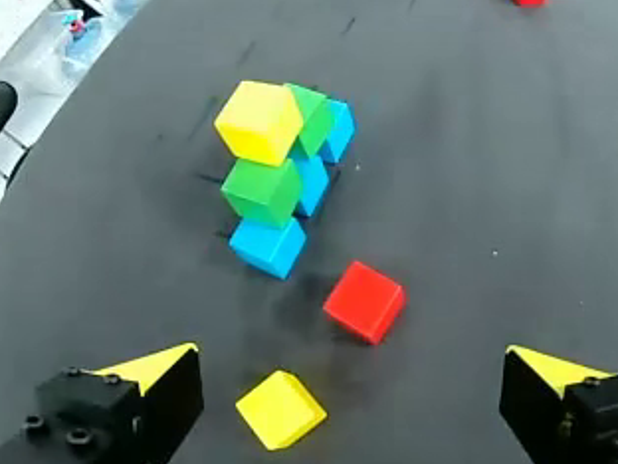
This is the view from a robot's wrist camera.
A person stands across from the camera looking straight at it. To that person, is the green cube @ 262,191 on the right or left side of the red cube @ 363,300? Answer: Right.
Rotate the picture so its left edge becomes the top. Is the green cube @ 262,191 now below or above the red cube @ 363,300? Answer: Above.
